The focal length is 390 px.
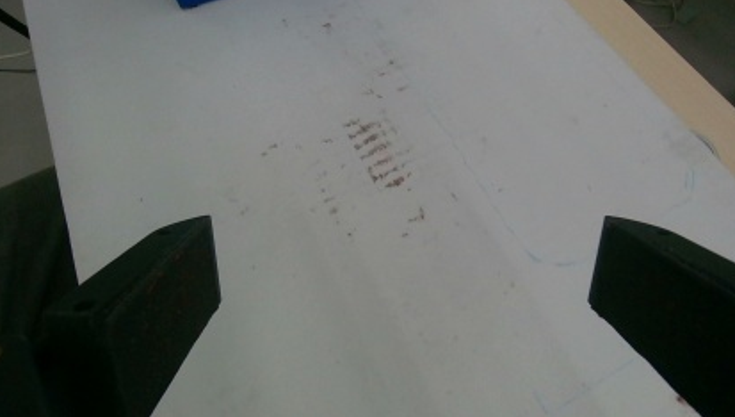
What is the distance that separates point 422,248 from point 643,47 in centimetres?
32.5

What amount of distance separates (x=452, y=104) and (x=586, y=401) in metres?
0.247

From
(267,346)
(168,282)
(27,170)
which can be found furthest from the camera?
(27,170)

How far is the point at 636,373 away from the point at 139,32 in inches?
19.48

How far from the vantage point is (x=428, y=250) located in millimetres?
290

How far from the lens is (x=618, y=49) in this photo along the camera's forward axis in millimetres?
387

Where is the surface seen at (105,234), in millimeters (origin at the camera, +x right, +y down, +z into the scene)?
(-193, 19, 283)

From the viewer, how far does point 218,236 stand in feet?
0.940

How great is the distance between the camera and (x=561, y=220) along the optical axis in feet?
1.000

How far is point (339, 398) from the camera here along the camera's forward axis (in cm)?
24.8

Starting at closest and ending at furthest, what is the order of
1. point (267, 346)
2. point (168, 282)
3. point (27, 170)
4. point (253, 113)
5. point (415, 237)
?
point (168, 282), point (267, 346), point (415, 237), point (253, 113), point (27, 170)

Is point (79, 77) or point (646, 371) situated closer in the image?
point (646, 371)

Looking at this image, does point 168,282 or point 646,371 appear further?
point 646,371

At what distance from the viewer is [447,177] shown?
0.315 metres

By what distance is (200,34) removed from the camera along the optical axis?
1.190 ft

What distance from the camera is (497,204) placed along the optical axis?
1.009 ft

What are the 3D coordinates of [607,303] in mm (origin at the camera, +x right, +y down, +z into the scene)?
(56, 22, 90)

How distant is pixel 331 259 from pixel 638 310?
8.62 inches

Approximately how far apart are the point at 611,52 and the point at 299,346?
39.6cm

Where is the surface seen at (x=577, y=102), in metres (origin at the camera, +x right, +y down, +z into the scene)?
(0.192, -0.097, 0.352)

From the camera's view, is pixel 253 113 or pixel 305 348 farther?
pixel 253 113

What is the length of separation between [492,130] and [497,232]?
9.4 cm

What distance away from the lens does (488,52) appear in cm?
37.0
